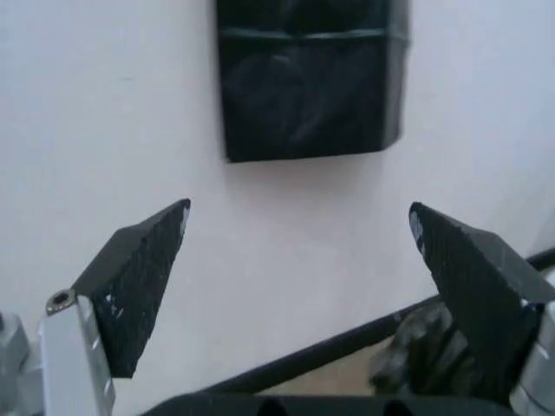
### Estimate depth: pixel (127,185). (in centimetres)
37.6 centimetres

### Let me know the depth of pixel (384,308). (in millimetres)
663 millimetres

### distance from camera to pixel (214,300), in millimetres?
489 millimetres

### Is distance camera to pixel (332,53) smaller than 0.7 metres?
yes

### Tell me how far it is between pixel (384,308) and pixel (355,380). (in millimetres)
142 millimetres

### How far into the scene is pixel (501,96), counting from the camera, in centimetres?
54.2 centimetres

